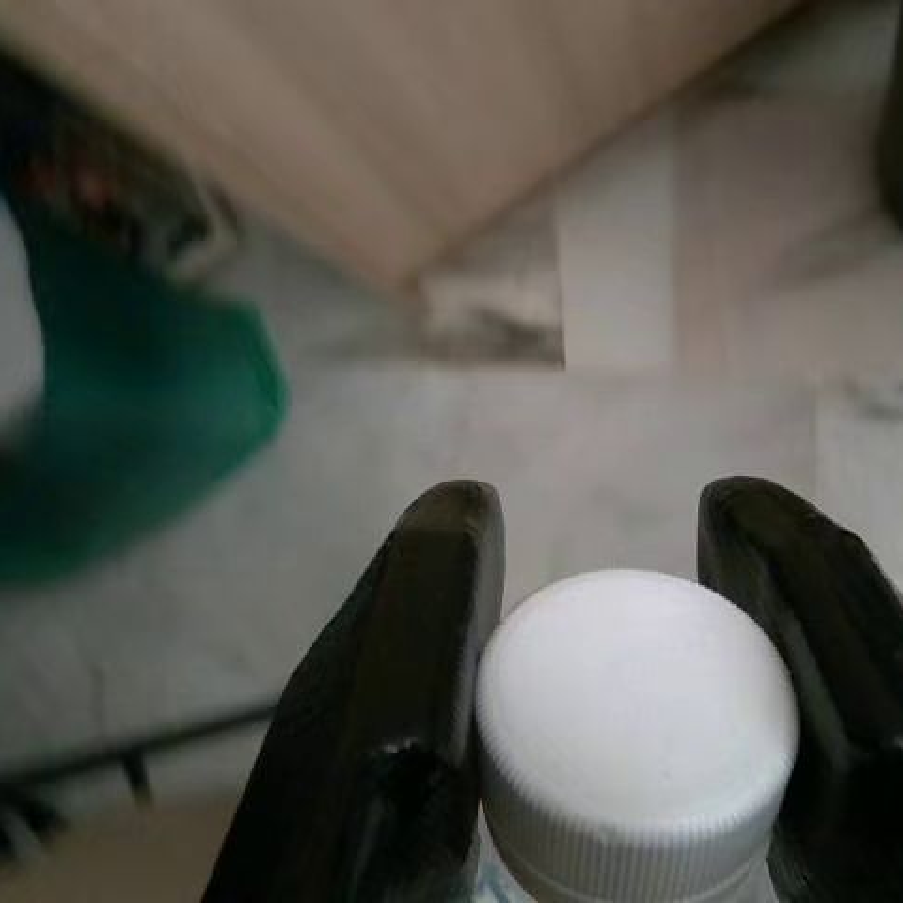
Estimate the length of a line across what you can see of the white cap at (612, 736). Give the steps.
Physical size ≈ 2.6 cm
Edges: (480, 736), (798, 736)
Size in the image = 798 - 480 = 318 px
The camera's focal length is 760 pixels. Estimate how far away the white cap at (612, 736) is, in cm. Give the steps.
Distance = focal length * physical size / size in the image = 760 * 2.6 / 318 = 6.2 cm
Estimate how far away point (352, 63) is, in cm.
45.4
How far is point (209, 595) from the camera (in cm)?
82.2
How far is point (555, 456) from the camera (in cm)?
74.2
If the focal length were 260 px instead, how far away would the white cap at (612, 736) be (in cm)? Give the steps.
Distance = focal length * physical size / size in the image = 260 * 2.6 / 318 = 2.1 cm
